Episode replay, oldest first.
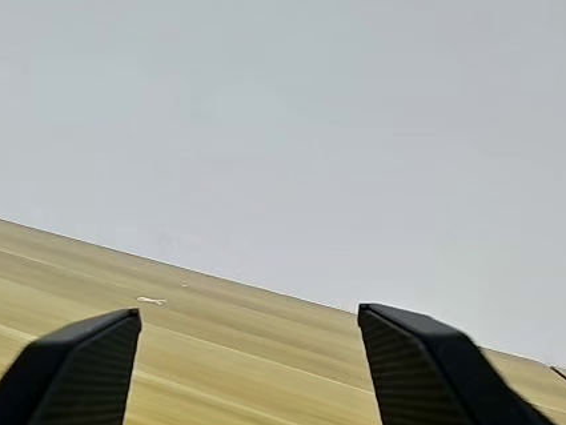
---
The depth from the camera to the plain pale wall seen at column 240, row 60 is 57 cm.
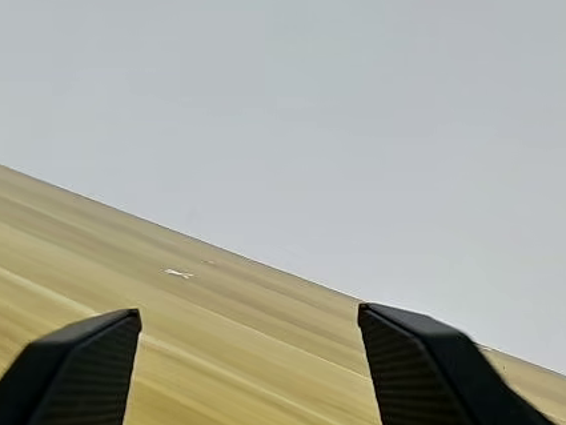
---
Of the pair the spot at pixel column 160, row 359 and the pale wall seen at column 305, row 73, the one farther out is the pale wall seen at column 305, row 73.
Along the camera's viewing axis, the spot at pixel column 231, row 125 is 61 cm out.
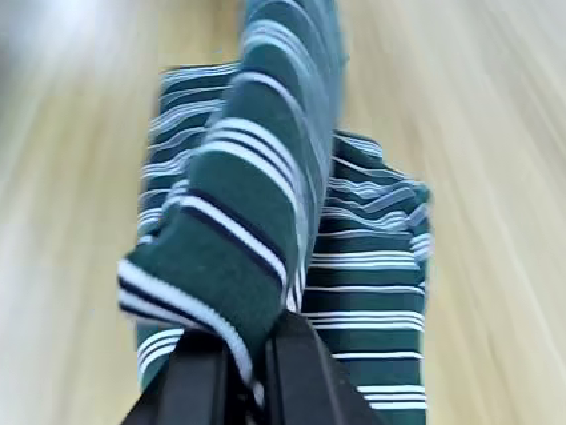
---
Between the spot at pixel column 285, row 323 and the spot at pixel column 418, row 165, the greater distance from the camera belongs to the spot at pixel column 418, row 165.
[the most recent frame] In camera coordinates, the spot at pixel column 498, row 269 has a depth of 26 cm.
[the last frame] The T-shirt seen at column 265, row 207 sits 9 cm from the camera.
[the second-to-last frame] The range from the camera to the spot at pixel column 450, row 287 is 54 cm.
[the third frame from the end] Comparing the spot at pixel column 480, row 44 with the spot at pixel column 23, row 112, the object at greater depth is the spot at pixel column 23, row 112.
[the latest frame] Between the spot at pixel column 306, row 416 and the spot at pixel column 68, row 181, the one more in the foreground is the spot at pixel column 306, row 416.
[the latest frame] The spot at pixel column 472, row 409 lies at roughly 19 cm from the camera.
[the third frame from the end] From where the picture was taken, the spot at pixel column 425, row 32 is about 52 cm away.
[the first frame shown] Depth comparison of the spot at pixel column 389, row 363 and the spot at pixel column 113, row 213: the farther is the spot at pixel column 113, row 213.
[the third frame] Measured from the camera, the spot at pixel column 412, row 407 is 18 cm away.
